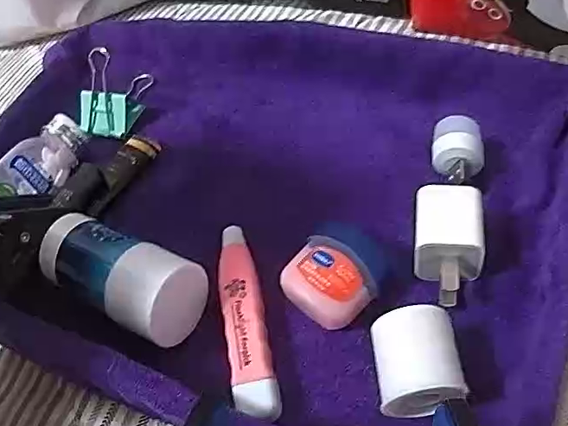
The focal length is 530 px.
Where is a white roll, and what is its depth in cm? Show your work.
Position in the image: (414, 340)
Opposite edges: (411, 305), (426, 415)
Size in the image = sqrt((426 - 411)**2 + (415 - 305)**2) = 111 px
True size ~ 3.7 cm
Depth = focal length * true size / size in the image = 530 * 3.7 / 111 = 17.7 cm
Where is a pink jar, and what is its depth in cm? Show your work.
Position in the image: (337, 274)
Opposite edges: (304, 312), (368, 236)
Size in the image = sqrt((368 - 304)**2 + (312 - 236)**2) = 99 px
True size ~ 3.9 cm
Depth = focal length * true size / size in the image = 530 * 3.9 / 99 = 20.9 cm
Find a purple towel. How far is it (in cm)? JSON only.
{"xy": [284, 130], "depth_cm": 27.2}
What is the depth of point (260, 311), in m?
0.207
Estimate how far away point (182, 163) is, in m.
0.271
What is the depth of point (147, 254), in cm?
19.9
